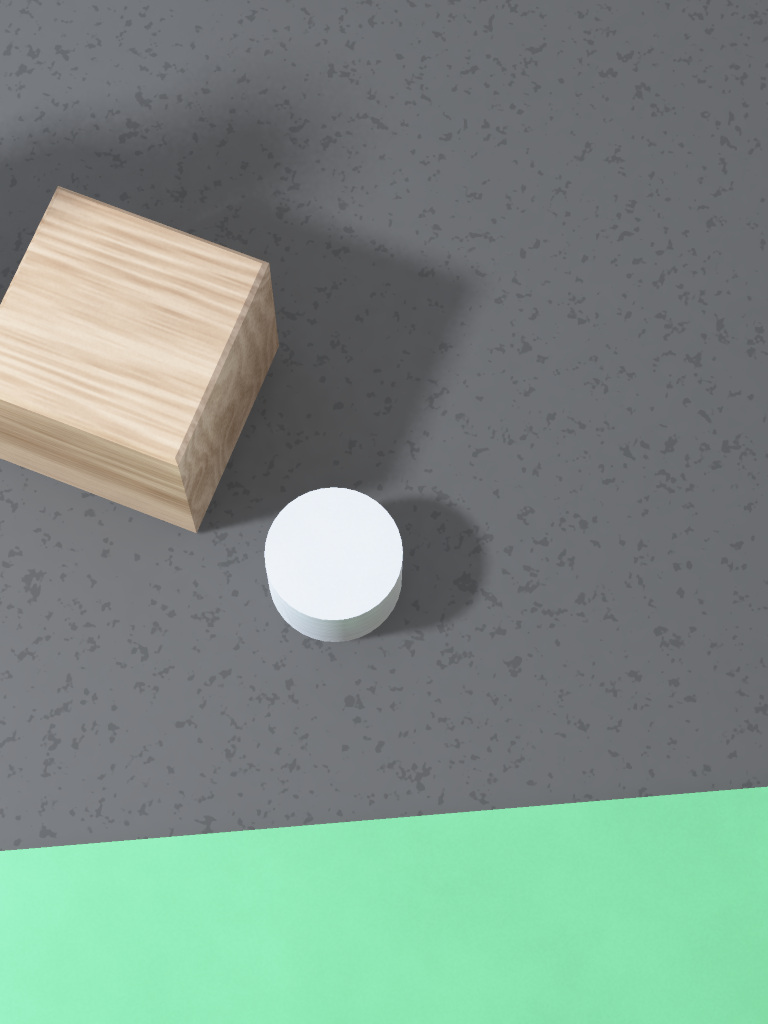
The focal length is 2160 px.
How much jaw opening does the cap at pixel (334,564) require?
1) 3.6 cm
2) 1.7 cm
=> 1)
